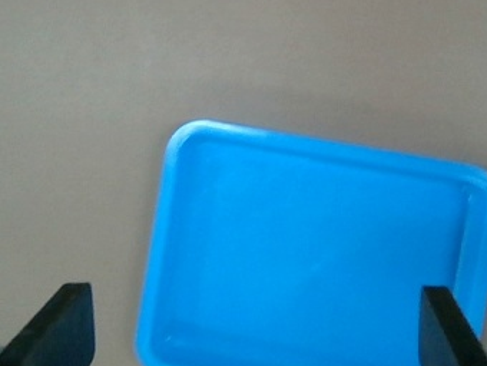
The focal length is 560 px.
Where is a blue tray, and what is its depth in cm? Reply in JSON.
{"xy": [297, 247], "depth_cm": 57.5}
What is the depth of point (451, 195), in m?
0.566
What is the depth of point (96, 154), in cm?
59.2
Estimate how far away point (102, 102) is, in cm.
59.3
